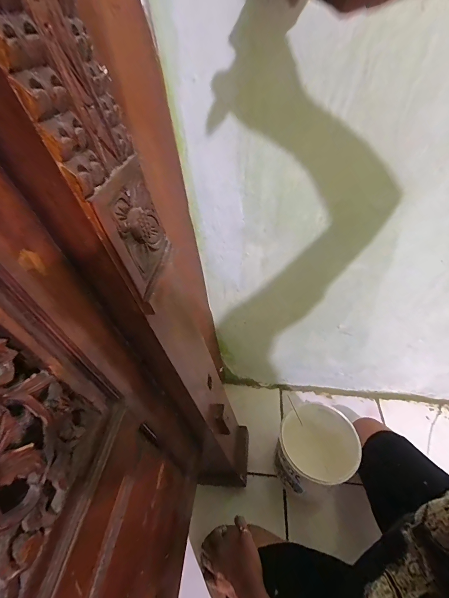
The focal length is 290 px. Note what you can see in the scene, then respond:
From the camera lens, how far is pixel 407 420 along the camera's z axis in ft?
2.921

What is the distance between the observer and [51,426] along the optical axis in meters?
0.251

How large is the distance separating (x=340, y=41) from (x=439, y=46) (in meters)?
0.118

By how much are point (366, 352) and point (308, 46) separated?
0.688m

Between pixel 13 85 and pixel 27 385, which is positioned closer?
pixel 13 85

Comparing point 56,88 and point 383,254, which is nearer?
point 56,88

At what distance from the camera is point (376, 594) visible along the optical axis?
258 mm

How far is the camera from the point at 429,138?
0.430m

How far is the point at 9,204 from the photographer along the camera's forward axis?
0.213 metres

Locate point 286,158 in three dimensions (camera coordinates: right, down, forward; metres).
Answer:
(0.098, -0.223, 0.464)

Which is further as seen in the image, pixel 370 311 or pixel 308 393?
pixel 308 393

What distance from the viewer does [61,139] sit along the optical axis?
0.644 feet

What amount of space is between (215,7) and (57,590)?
0.617 meters

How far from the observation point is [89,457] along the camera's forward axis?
290 millimetres

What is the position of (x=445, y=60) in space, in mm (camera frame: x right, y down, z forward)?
(274, -297, 363)

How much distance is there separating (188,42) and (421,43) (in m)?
0.286

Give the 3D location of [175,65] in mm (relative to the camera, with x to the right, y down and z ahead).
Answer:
(-66, -315, 393)

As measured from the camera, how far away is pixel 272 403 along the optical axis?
3.142ft

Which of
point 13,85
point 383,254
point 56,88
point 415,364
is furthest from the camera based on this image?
point 415,364

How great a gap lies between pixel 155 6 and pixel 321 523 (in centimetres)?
103.8

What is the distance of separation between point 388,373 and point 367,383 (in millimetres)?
74

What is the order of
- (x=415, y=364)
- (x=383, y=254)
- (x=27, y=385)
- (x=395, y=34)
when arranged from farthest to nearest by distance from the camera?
(x=415, y=364) → (x=383, y=254) → (x=395, y=34) → (x=27, y=385)

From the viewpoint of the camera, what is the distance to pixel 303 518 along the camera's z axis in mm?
730
